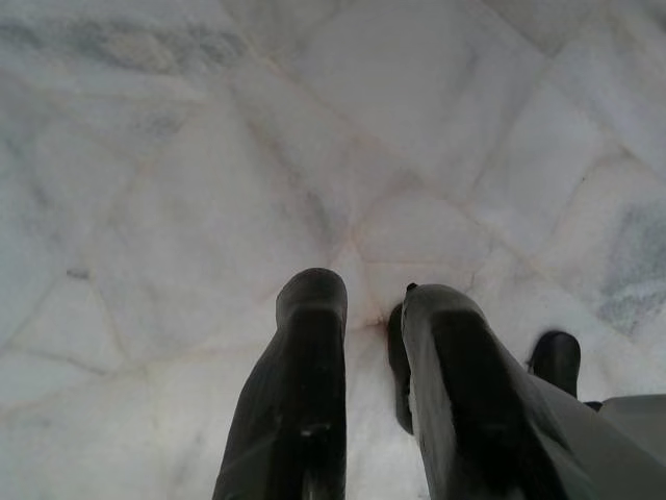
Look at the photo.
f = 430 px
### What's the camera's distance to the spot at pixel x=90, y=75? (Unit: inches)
around 24.7 in

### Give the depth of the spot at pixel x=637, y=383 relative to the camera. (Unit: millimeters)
around 662 mm

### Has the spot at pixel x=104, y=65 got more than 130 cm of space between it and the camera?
no

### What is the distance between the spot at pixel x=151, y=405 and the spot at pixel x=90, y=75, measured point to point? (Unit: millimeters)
around 505 mm

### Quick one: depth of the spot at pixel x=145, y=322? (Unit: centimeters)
around 62.0 cm

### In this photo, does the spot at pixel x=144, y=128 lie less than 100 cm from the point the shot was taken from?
yes

